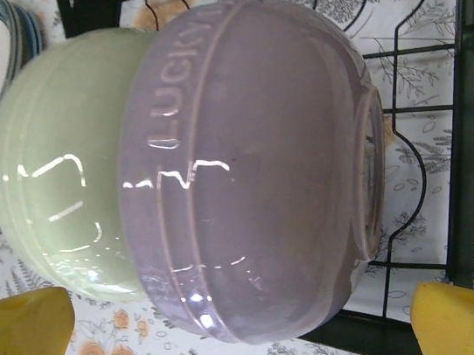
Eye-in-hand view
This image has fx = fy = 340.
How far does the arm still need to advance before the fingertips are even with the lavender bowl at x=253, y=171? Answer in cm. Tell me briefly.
Around 1.8 cm to go.
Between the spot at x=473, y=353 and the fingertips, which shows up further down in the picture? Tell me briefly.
The spot at x=473, y=353 is further down in the picture.
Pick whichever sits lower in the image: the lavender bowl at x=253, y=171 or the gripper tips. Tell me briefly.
The gripper tips are lower in the image.
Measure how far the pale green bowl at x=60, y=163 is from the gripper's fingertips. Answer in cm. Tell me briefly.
approx 8.9 cm
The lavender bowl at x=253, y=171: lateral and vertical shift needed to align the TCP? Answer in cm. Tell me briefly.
Roughly 0.3 cm right and 3.1 cm up.
